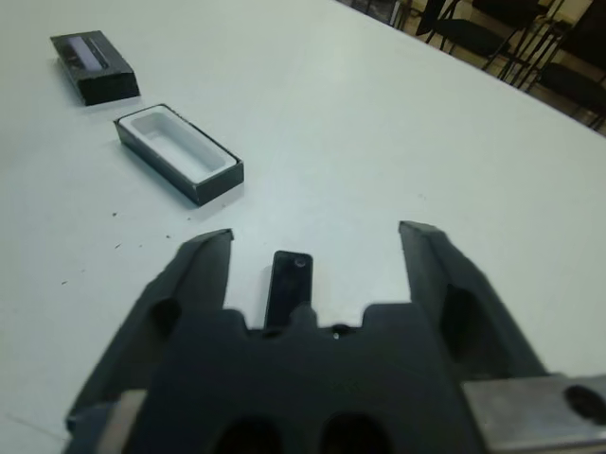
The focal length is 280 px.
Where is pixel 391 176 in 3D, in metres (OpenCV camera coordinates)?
(0.082, -0.069, 0.292)

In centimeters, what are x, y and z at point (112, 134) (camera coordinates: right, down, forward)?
(-18.2, -9.8, 25.3)

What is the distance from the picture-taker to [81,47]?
0.287 m

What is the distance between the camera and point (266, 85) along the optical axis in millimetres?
357

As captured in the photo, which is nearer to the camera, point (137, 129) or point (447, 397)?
point (447, 397)

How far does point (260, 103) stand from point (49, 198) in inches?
8.87

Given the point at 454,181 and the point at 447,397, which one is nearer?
the point at 447,397

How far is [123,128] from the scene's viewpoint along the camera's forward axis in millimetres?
232

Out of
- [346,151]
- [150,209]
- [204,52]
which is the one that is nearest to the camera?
[150,209]

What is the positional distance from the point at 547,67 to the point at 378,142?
7.638 ft

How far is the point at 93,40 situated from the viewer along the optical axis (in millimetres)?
300

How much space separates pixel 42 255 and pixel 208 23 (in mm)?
447

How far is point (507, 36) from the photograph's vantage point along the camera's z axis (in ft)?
6.768

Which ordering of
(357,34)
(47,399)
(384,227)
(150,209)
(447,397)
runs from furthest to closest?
(357,34) → (384,227) → (150,209) → (47,399) → (447,397)

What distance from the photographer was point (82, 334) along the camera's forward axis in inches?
6.12

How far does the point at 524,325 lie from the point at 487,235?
0.087 metres

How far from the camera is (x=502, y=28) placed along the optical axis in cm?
206.7

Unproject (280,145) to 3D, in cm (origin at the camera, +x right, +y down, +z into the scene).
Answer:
(-3.3, -10.1, 29.0)

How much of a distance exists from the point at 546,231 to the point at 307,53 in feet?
1.341

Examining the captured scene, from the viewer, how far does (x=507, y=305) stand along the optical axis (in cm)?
22.1

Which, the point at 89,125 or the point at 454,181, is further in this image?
the point at 454,181

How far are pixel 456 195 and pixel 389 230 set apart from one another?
10.3 cm

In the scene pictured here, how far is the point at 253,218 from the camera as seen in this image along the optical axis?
0.744 ft
